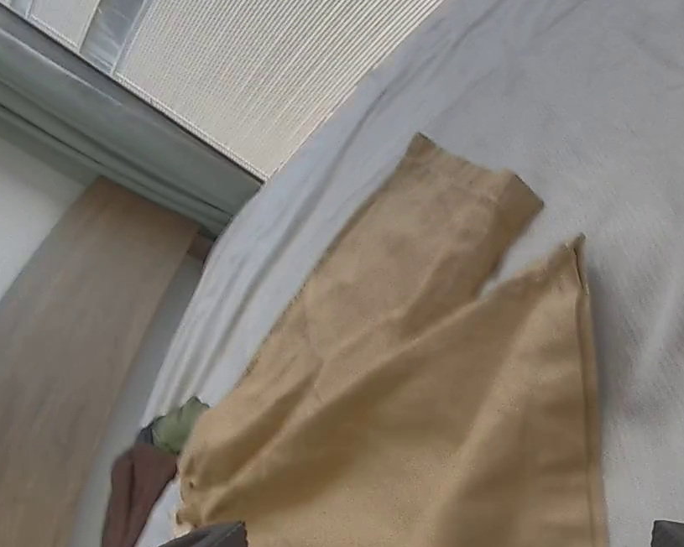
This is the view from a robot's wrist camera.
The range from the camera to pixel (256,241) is 0.929 metres.
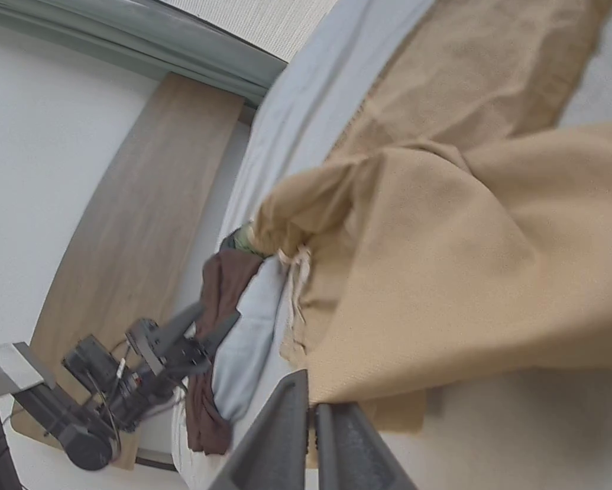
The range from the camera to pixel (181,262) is 1.006 metres.
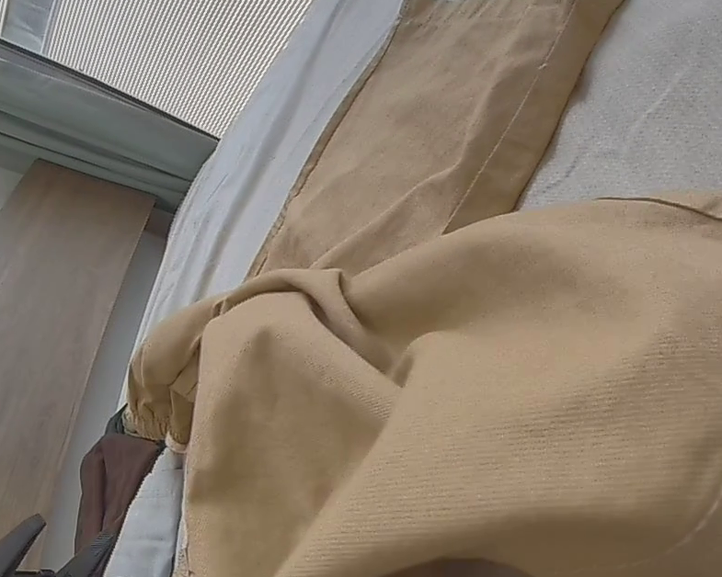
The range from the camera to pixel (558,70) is 0.177 metres.
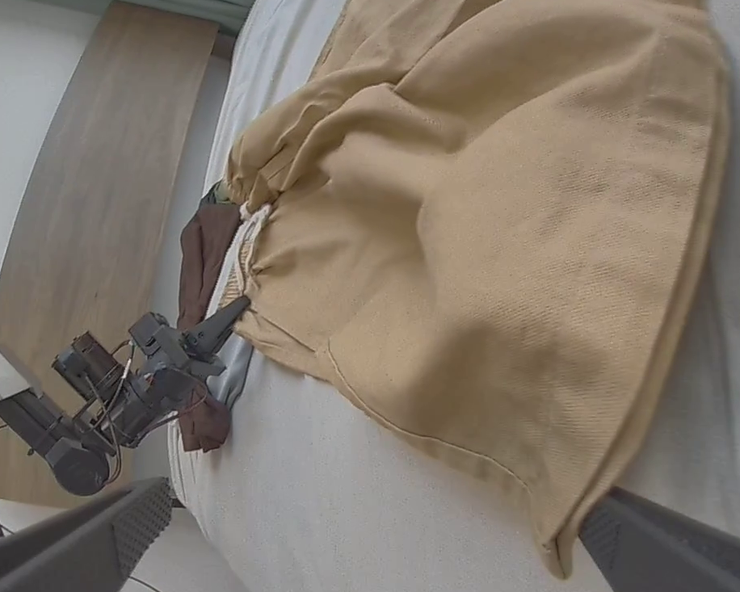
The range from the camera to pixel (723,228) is 0.109 metres.
